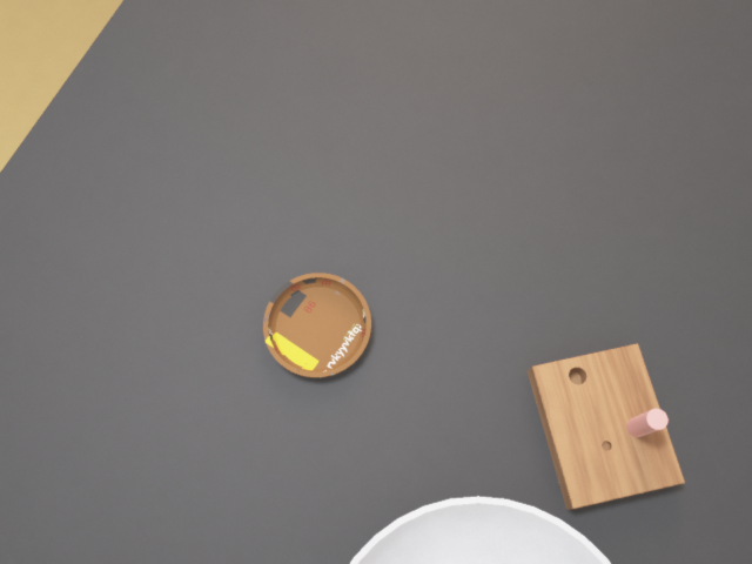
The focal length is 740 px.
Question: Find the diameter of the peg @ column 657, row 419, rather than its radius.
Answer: 11 millimetres.

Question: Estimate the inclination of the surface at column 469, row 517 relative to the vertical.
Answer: 28°.

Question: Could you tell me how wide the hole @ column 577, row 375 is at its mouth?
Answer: 10 millimetres.

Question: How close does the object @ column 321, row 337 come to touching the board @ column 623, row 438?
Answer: 95 millimetres.

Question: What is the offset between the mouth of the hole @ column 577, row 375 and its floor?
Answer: 12 millimetres.

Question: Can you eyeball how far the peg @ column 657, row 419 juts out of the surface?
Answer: 32 millimetres.

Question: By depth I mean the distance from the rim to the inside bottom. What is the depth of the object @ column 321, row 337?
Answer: 8 millimetres.

